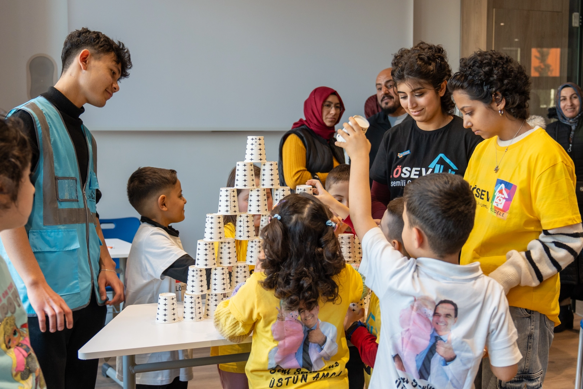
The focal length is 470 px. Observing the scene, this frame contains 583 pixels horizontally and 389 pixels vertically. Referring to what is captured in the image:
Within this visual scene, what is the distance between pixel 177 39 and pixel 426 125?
2.88 m

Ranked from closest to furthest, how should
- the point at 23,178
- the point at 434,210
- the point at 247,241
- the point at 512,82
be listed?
the point at 23,178 < the point at 434,210 < the point at 512,82 < the point at 247,241

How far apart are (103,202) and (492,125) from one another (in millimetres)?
3442

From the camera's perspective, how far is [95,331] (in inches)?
67.2

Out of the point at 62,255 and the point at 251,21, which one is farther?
the point at 251,21

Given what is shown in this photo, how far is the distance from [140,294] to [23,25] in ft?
9.60

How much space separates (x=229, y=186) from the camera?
2.30 meters

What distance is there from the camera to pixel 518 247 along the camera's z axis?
1389mm

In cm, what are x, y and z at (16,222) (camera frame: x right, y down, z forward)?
(-55, 6, 95)

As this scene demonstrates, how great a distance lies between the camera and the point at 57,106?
1.61 metres

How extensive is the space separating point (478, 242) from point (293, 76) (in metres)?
3.21

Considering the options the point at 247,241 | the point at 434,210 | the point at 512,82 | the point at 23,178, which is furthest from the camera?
the point at 247,241

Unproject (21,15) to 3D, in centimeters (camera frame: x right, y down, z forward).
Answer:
(-217, -144, 378)

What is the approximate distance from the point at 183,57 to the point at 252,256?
278 centimetres

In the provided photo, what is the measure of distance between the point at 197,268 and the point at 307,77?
3.04 m

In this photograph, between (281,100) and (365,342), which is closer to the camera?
(365,342)

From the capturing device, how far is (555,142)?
1.35m

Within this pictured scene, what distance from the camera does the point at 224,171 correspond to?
4.30 metres

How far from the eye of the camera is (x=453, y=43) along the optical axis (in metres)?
4.70

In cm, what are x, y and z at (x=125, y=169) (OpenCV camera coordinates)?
(-144, -21, 407)

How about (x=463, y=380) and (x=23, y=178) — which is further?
(x=463, y=380)

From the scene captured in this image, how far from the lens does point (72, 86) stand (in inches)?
64.6

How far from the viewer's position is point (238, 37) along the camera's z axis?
4.17 m
